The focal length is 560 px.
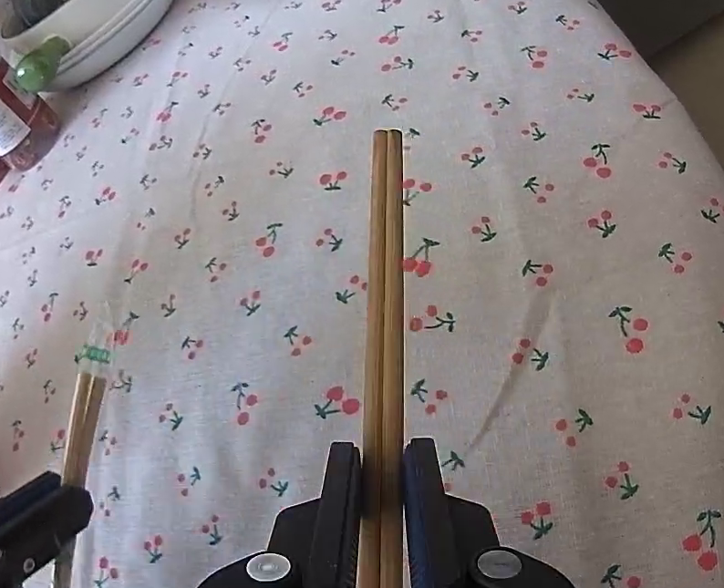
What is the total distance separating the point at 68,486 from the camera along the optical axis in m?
0.171

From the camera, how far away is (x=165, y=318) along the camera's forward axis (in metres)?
0.257

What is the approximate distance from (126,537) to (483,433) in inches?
6.12

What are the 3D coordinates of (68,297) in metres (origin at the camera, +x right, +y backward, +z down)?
(-0.168, -0.291, 0.001)

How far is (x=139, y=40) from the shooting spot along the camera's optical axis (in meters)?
0.388

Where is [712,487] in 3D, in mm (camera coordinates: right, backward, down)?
(109, -143, 60)

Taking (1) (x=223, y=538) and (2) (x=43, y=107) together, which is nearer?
(1) (x=223, y=538)

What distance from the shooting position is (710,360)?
0.162 metres

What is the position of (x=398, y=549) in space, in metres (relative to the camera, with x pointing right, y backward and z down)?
(0.007, -0.112, 0.055)

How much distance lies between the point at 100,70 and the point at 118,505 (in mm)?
334

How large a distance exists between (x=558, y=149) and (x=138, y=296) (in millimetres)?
212

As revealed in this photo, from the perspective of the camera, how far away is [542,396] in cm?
18.0

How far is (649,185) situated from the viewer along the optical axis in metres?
0.201

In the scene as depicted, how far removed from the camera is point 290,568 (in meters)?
0.076

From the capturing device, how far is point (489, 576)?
2.85 inches

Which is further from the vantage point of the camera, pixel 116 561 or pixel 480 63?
pixel 480 63

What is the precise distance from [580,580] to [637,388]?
65 mm

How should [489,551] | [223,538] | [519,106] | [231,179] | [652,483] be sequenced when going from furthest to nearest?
[231,179] → [519,106] → [223,538] → [652,483] → [489,551]

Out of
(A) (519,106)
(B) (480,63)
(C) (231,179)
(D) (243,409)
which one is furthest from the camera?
(C) (231,179)

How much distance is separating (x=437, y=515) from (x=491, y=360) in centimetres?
10.9

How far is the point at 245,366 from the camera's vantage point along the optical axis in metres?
0.229

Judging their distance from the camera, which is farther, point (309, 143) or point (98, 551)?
point (309, 143)

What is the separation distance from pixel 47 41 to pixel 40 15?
42mm
